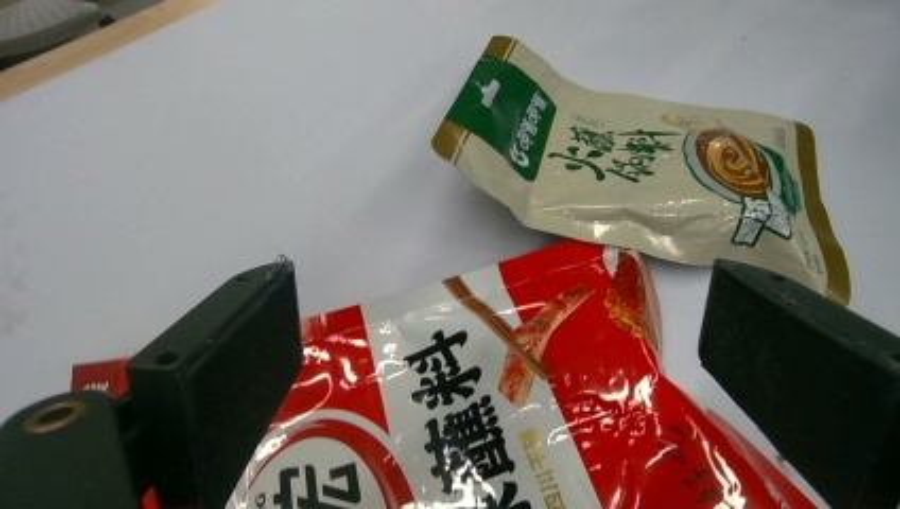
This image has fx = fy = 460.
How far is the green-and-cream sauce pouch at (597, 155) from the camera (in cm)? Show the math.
True span ≈ 17.5 cm
Edge pixels: (449, 111), (831, 225)
Apparent span = √((831 - 449)² + (225 - 111)²) = 399 px
Depth = focal length × true span / apparent span = 460 × 17.5 / 399 = 20.2 cm
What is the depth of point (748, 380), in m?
0.082
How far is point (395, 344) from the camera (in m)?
0.178
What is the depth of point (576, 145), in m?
0.227
